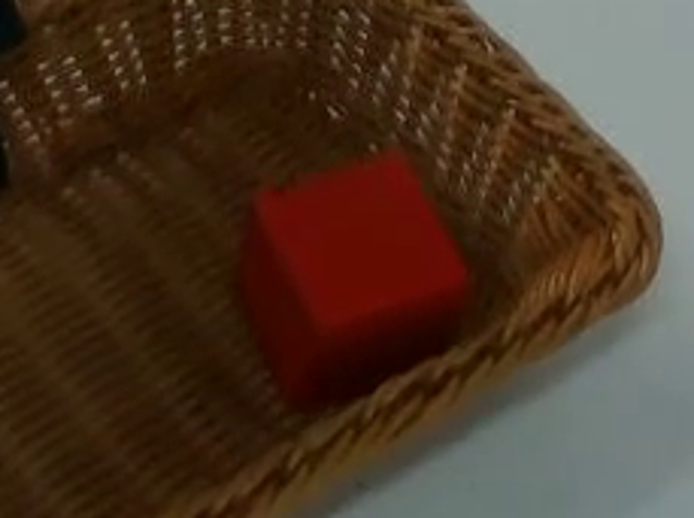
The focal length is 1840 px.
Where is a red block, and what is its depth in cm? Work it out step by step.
Position in the image: (353, 265)
Edges: (249, 317), (450, 241)
Apparent size = sqrt((450 - 249)**2 + (317 - 241)**2) = 215 px
True size ~ 6.6 cm
Depth = focal length * true size / apparent size = 1840 * 6.6 / 215 = 56.5 cm
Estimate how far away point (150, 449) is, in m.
0.537
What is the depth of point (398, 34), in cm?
58.8
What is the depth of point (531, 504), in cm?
55.1
